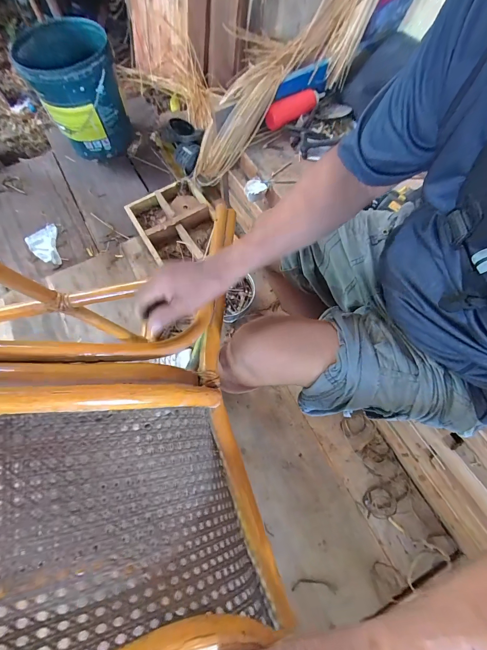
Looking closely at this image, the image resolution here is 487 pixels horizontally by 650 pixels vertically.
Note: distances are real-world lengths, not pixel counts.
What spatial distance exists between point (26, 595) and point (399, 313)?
1.518ft

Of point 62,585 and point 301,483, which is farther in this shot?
point 301,483

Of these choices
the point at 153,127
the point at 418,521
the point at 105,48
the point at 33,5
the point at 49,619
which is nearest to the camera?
the point at 49,619

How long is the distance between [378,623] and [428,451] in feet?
1.397

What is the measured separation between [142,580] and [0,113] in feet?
7.083

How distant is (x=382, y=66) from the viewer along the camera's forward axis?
75.1 centimetres

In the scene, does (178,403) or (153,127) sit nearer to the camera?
(178,403)

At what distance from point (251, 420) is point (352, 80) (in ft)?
3.063

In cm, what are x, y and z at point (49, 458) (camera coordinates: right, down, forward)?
(-18.1, 12.5, 27.7)

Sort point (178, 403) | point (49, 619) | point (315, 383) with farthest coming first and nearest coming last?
point (315, 383), point (178, 403), point (49, 619)

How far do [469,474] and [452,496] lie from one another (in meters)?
0.088

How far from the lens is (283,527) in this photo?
0.707 meters

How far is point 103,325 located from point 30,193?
0.844 metres

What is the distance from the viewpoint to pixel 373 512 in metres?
0.714

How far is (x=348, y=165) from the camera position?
1.122ft

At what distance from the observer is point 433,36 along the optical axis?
0.235 metres

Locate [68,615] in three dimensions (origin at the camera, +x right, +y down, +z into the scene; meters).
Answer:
(-0.141, 0.233, 0.238)

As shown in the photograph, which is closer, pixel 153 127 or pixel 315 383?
pixel 315 383

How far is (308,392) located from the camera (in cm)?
44.2

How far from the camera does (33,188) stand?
113.1 centimetres

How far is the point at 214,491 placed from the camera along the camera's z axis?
14.64 inches

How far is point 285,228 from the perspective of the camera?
37.6 centimetres

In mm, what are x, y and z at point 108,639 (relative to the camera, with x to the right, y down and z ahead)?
(-110, 258, 242)
